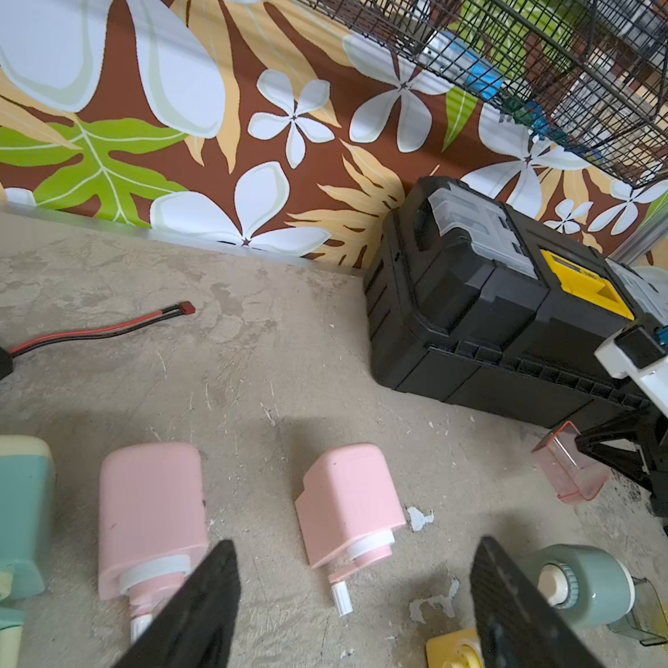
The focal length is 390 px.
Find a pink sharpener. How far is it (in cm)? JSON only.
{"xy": [348, 504], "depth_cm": 27.0}
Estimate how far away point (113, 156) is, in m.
0.409
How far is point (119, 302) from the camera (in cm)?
37.4
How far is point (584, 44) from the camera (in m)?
0.456
